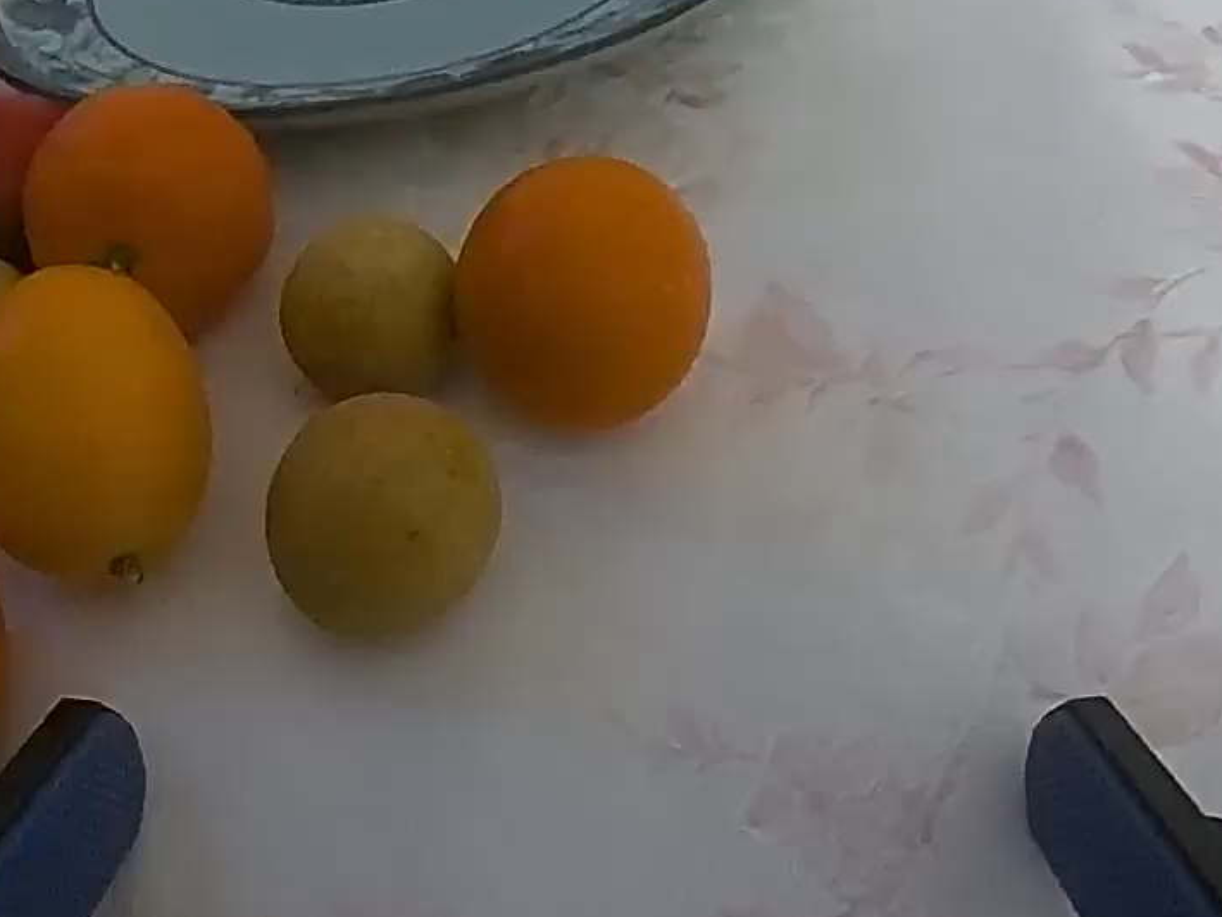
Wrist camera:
From the camera's angle, does the yellowish fruit at column 388, row 486 head right if it's pushed away from the orange at column 579, row 300? No
Which side, left or right, should the arm veer to avoid clipping the yellowish fruit at column 388, row 486? Right
